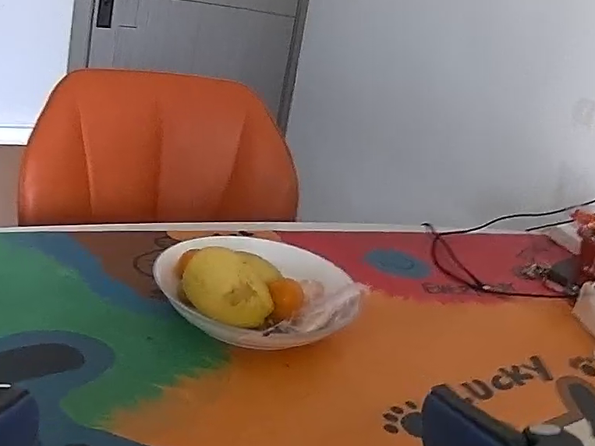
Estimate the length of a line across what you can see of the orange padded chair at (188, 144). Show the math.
True size ≈ 44.7 cm
Opposite edges: (24, 148), (286, 143)
Size in the image = √((286 - 24)² + (148 - 143)²) = 262 px
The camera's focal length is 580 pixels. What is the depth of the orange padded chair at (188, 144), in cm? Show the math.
Depth = focal length · true size / size in the image = 580 · 44.7 / 262 = 99.0 cm
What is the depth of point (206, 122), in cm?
100.2
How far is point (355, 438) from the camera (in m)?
0.43
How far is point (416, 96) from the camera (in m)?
1.55
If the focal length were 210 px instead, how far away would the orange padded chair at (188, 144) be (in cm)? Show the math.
Depth = focal length · true size / size in the image = 210 · 44.7 / 262 = 35.8 cm
